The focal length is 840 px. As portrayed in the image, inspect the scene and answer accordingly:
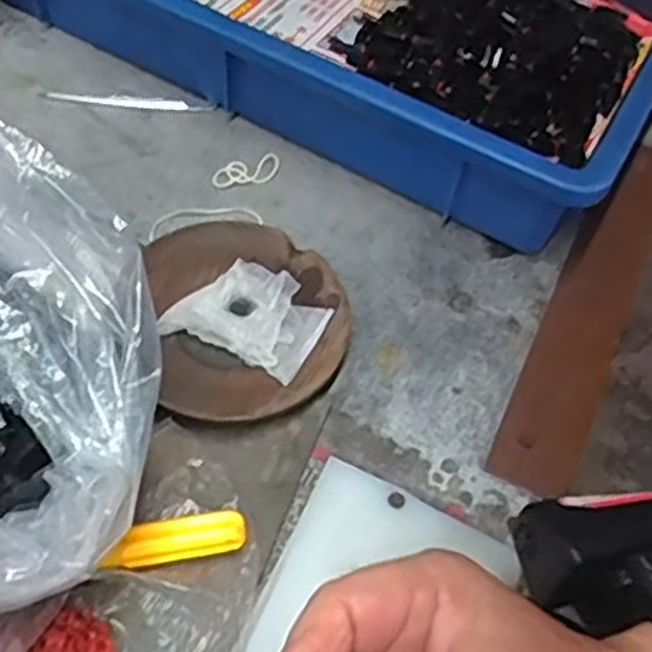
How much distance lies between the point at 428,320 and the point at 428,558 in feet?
0.644

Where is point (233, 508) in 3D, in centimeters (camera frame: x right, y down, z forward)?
(-3.9, 7.6, 35.9)

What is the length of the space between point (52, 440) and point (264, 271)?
162mm

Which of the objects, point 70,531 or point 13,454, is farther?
point 13,454

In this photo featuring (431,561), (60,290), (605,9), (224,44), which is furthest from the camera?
(605,9)

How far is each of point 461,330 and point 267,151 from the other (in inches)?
6.29

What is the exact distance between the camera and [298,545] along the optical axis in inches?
14.26

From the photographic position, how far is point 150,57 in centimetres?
50.7

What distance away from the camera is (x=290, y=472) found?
0.390 m

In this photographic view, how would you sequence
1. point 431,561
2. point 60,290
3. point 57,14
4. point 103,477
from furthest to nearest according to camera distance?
point 57,14
point 60,290
point 103,477
point 431,561

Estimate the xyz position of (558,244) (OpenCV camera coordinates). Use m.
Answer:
(0.128, -0.045, 0.462)

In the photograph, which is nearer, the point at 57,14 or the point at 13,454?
the point at 13,454

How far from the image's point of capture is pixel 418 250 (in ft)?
1.549

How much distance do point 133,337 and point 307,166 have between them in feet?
0.728

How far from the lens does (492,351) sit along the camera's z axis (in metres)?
0.435

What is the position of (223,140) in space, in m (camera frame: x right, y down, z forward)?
(-0.063, -0.113, 0.503)

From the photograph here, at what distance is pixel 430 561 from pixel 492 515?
133 mm

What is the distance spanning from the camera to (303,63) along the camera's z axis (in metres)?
0.431

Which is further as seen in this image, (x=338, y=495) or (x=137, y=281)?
(x=338, y=495)

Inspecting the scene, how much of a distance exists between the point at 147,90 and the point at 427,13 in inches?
7.55

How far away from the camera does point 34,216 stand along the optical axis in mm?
312

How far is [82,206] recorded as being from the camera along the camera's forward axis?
0.322 metres

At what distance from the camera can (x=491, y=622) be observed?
25.0 cm
